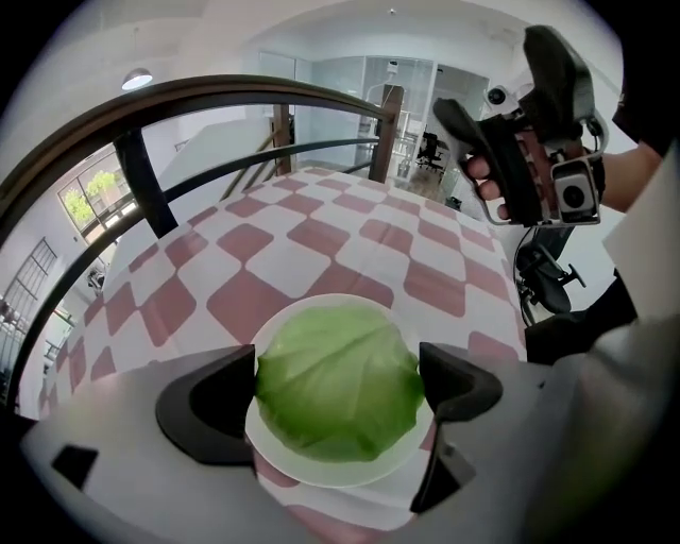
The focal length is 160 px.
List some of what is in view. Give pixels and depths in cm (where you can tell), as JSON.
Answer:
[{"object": "round green cabbage", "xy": [338, 379], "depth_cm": 7.1}, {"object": "white dish", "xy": [320, 472]}]

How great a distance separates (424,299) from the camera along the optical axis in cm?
18.7

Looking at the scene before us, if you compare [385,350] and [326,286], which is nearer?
[385,350]

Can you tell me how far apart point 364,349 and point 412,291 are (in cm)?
13.7

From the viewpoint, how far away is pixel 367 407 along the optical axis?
66 mm

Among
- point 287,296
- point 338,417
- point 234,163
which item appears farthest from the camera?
point 234,163

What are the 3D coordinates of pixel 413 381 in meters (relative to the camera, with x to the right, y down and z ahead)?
(0.045, 0.068, 0.080)

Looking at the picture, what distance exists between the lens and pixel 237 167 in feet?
1.39

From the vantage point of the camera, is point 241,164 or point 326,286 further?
point 241,164

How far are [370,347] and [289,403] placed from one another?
2.14 inches

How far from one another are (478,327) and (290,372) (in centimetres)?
22.1

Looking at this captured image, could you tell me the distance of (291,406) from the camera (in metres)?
0.07

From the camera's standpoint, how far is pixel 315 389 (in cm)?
7.0

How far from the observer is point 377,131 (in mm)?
1043

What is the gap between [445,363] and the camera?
0.234 ft

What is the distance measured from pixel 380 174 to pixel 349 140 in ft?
1.80

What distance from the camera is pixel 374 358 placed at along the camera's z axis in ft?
0.26

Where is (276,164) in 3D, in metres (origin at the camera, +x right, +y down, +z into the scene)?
(-0.862, -1.458, 1.903)
